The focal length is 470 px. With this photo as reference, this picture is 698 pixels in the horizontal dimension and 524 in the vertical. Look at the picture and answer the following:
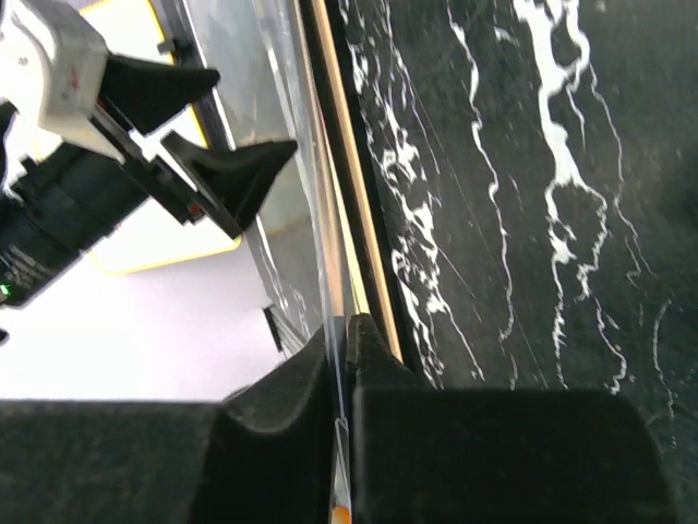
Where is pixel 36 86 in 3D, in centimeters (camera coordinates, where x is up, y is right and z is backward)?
(7.8, -13.9, -21.5)

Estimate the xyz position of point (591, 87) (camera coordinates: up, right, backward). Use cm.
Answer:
(4.8, 6.7, -12.8)

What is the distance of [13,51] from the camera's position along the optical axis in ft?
0.694

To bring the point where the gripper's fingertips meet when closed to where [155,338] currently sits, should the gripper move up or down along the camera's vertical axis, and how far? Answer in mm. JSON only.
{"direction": "down", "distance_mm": 116}

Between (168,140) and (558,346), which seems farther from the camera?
(168,140)

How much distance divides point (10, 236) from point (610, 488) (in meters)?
0.324

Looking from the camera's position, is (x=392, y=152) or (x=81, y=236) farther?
(x=81, y=236)

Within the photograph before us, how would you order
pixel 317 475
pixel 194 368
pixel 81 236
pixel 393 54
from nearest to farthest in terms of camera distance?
pixel 317 475 → pixel 393 54 → pixel 81 236 → pixel 194 368

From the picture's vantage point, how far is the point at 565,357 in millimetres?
178

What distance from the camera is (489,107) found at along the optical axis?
0.167 metres

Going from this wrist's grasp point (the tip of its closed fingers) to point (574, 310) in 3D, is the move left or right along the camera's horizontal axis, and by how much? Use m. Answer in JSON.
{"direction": "right", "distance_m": 0.082}

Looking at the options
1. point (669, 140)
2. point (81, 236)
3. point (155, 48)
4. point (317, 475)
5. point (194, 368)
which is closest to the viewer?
point (317, 475)

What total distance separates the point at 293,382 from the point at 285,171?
1.221ft

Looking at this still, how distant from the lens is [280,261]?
1.976 ft

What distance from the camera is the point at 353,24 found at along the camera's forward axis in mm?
231

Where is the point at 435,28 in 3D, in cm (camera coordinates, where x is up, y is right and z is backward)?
(8.8, 3.3, -17.7)

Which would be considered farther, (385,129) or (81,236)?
(81,236)

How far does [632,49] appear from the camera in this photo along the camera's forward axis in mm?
114

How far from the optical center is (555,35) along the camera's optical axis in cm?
13.2

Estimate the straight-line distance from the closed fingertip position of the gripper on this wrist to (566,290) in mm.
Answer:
81

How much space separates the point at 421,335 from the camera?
0.296 m

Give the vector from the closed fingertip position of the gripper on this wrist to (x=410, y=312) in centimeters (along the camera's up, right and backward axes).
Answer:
(-1.3, 4.0, -15.0)

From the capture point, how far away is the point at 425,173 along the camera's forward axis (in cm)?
22.1

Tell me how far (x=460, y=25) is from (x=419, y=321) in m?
0.174

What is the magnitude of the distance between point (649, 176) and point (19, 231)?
0.310m

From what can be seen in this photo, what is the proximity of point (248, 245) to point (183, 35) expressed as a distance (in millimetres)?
365

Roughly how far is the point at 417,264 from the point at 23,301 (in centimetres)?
23.6
